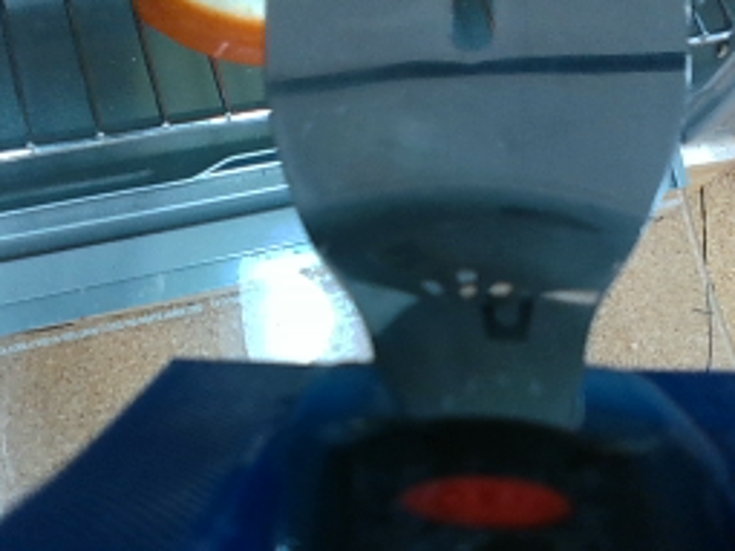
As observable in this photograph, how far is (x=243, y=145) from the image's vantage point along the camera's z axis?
11.68 inches

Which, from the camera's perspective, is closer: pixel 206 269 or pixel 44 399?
pixel 206 269

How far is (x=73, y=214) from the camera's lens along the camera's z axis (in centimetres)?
28.6

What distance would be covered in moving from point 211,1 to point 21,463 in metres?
0.196

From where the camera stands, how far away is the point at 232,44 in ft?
0.814

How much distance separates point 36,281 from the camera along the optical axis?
290 mm

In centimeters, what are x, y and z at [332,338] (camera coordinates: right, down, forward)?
(-1.5, 2.7, 37.1)

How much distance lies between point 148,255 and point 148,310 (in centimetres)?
7.2

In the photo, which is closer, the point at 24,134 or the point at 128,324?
the point at 24,134

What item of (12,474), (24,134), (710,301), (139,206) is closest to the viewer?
(24,134)

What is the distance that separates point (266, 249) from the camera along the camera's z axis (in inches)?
12.30

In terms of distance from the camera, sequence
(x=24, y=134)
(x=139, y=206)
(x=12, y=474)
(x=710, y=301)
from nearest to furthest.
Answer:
(x=24, y=134)
(x=139, y=206)
(x=12, y=474)
(x=710, y=301)

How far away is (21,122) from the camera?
24.7 cm

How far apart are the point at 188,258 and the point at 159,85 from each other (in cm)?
6.8

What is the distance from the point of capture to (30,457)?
0.339 meters

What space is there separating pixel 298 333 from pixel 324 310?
0.58 inches

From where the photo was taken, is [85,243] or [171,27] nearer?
[171,27]

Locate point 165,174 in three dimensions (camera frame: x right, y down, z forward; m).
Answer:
(-0.067, -0.033, 0.293)

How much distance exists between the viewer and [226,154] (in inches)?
11.66

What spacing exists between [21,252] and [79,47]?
0.240ft

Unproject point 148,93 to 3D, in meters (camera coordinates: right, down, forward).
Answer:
(-0.063, -0.052, 0.257)

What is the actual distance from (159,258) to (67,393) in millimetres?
86

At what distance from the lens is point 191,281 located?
1.000ft
